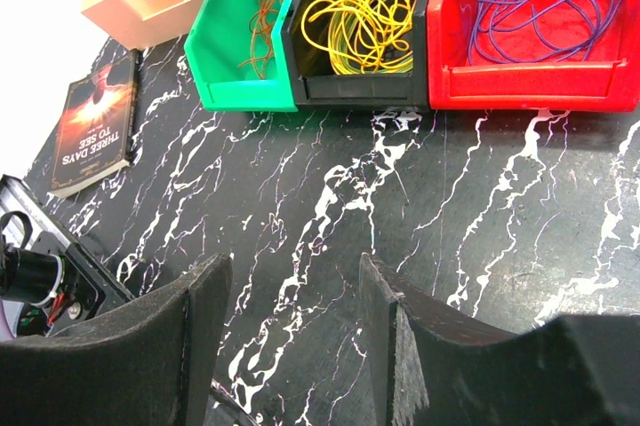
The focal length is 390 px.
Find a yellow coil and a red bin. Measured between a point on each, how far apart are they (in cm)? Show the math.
Yellow coil: at (355, 42), depth ≈ 36.1 cm
Red bin: at (598, 83), depth ≈ 22.2 cm
Gap in the image plane ≈ 15.4 cm
Depth gap = 36.1 - 22.2 = 13.9 cm
Straight-line distance = sqrt(gap in the image plane^2 + depth gap^2) = sqrt(15.4^2 + 13.9^2) = 20.7 cm
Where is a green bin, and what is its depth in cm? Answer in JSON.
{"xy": [235, 90], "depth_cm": 37.7}
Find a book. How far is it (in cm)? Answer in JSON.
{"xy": [93, 139], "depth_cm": 55.3}
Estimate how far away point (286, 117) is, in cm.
39.2
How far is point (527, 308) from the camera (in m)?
0.236
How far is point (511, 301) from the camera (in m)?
0.241
